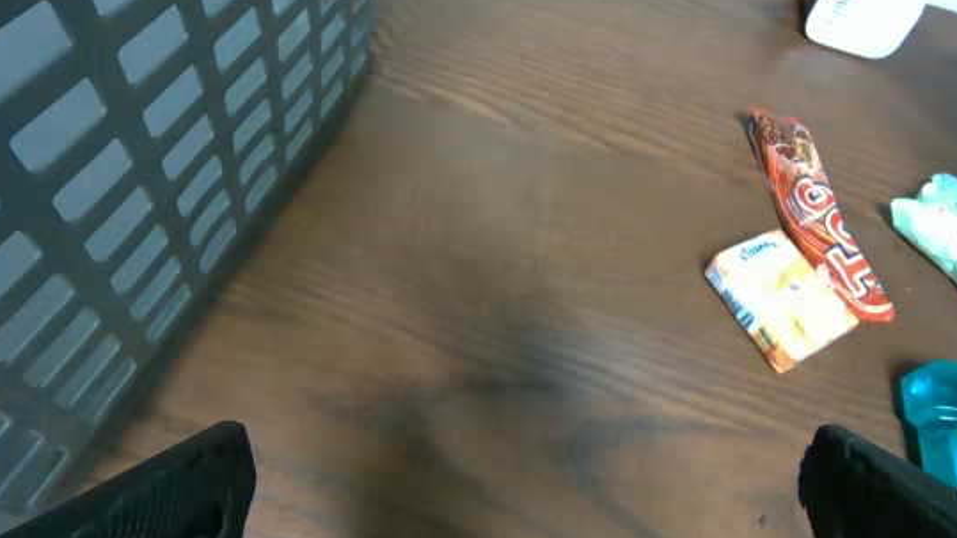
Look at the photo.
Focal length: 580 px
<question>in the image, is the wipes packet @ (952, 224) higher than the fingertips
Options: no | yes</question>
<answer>yes</answer>
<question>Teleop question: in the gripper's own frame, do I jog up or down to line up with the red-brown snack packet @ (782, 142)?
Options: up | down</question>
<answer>down</answer>
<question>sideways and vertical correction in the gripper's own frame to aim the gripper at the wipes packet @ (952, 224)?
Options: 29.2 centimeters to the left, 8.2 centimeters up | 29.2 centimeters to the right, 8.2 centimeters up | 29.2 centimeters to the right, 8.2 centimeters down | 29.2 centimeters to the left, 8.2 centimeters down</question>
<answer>29.2 centimeters to the right, 8.2 centimeters down</answer>
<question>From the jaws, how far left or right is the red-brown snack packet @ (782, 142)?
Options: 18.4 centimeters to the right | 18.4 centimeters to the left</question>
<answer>18.4 centimeters to the right</answer>
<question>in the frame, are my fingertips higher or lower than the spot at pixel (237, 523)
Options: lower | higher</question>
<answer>higher</answer>
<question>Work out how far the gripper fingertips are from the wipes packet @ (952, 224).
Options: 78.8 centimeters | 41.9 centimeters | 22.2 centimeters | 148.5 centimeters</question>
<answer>41.9 centimeters</answer>
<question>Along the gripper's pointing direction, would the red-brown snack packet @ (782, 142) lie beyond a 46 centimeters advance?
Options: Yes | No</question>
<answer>No</answer>
